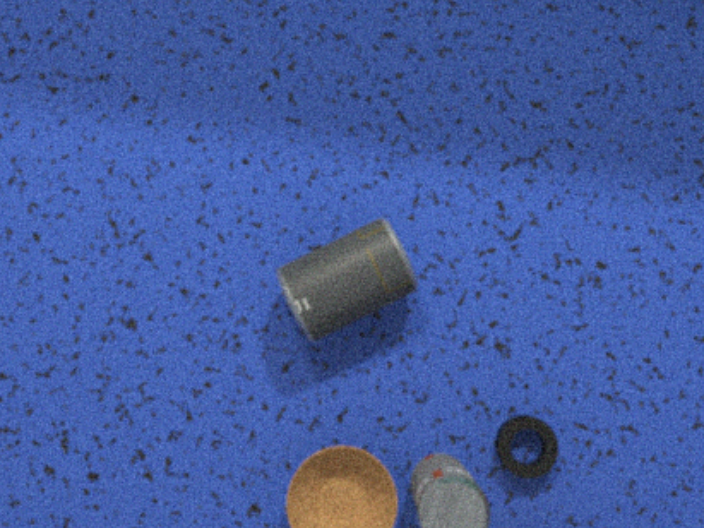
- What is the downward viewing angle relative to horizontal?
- 83°
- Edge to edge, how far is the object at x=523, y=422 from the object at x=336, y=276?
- 14.5 centimeters
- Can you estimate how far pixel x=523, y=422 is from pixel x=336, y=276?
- 21.5 centimeters
